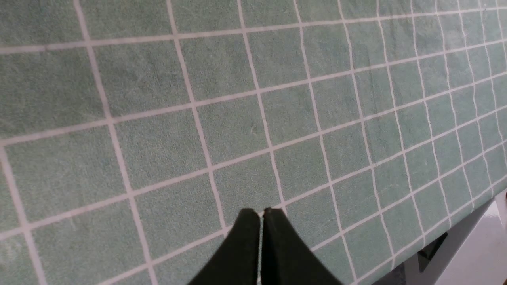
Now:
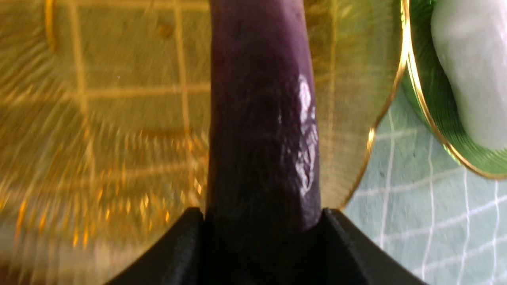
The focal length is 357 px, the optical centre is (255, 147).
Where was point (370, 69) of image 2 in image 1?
out of view
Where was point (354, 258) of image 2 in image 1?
on the gripper
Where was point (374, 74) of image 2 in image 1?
out of view
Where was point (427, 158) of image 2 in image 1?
out of view
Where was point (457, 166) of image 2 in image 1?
out of view
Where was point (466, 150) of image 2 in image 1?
out of view
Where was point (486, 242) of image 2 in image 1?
[425, 11]
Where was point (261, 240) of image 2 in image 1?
out of view
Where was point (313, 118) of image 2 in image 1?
out of view
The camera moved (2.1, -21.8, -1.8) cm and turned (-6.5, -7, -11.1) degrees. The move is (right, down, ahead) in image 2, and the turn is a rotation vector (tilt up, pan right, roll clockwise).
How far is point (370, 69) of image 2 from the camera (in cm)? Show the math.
In image 1: out of view, so can't triangulate
Estimated depth ≈ 20.5 cm
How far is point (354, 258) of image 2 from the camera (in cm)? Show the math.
In image 1: it moves with the camera, so can't triangulate
Estimated depth ≈ 8.3 cm
